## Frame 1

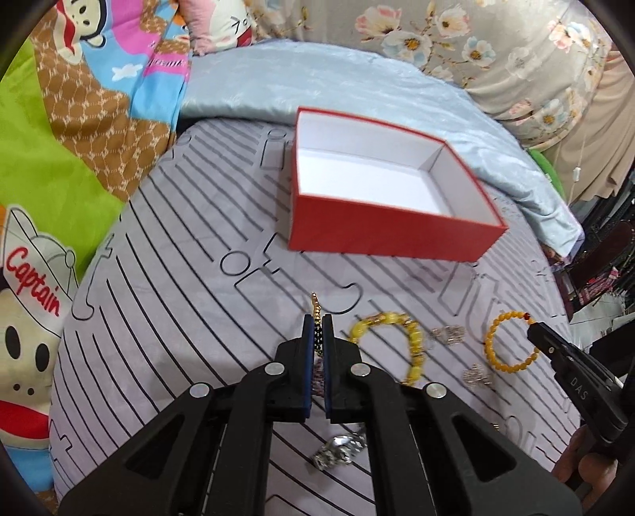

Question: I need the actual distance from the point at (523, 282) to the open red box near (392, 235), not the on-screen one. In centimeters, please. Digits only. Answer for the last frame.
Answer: 24.4

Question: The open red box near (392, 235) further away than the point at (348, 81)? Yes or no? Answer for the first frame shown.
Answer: No.

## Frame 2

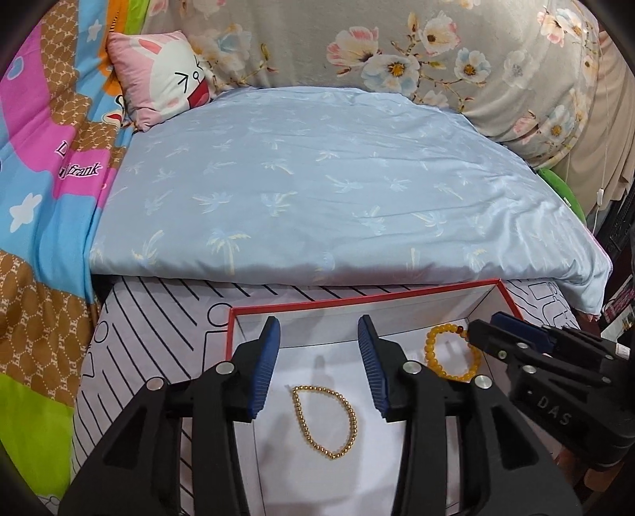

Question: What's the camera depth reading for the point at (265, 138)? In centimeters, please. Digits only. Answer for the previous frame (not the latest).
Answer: 32.0

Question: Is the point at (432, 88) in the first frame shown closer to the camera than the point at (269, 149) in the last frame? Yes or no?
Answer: No.

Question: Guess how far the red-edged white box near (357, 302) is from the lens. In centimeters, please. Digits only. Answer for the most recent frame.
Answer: 16.0

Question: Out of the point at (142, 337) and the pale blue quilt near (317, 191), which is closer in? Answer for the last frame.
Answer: point at (142, 337)

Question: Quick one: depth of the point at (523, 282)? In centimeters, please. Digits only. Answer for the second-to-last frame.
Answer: 25.9

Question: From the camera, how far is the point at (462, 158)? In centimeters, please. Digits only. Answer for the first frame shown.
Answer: 37.3

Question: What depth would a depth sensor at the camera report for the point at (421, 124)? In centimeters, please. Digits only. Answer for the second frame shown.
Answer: 62.0

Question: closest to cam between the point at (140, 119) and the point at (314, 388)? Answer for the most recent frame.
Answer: point at (314, 388)

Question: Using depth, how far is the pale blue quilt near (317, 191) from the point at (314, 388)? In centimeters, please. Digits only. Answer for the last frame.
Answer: 22.0

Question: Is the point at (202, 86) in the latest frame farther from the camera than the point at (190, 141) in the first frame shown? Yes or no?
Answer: Yes.

